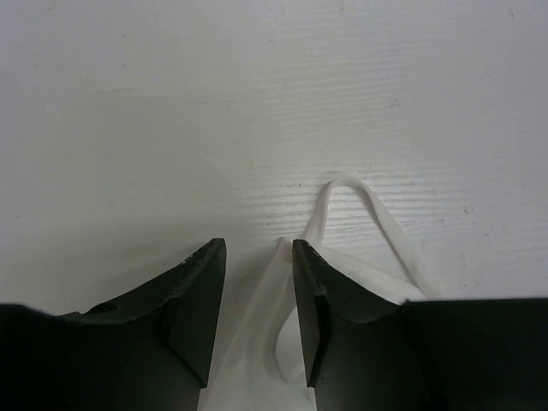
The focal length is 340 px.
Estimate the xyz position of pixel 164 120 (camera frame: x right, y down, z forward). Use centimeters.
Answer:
(-5.2, -4.5, 16.7)

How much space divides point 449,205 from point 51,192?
0.202 metres

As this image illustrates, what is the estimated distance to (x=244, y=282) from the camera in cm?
16.4

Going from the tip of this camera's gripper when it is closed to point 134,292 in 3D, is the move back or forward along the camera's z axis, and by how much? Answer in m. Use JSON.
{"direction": "back", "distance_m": 0.061}

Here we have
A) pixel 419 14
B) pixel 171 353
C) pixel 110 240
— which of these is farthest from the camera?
pixel 419 14

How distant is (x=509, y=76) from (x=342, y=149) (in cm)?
10.8

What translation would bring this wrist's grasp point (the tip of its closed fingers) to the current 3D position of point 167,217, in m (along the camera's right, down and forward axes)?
(-0.044, -0.013, 0.014)

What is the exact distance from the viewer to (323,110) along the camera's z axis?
175 mm

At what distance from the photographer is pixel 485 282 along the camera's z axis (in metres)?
0.175

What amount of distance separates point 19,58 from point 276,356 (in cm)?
19.4

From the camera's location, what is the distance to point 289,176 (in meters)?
0.171

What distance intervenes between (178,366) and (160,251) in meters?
0.090

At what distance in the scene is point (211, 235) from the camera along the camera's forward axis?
16.5 centimetres

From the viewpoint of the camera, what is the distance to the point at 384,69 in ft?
0.591

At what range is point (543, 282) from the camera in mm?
178

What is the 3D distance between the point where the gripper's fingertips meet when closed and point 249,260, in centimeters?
1.8

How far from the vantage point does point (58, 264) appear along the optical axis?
0.157 m

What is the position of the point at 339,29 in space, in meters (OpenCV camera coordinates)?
(0.039, -0.098, 0.180)

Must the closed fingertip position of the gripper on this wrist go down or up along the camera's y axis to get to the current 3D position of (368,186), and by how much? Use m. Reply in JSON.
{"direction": "up", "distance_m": 0.029}

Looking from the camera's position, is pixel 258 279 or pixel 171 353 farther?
pixel 258 279

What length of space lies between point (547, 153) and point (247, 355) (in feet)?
0.645

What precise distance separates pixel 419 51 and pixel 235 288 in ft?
0.532

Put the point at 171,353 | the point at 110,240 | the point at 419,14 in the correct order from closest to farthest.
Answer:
the point at 171,353 → the point at 110,240 → the point at 419,14

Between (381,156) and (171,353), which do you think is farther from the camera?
(381,156)

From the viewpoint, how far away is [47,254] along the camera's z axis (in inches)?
6.18

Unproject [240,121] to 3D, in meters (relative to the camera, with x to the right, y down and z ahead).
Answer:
(-0.014, -0.046, 0.171)
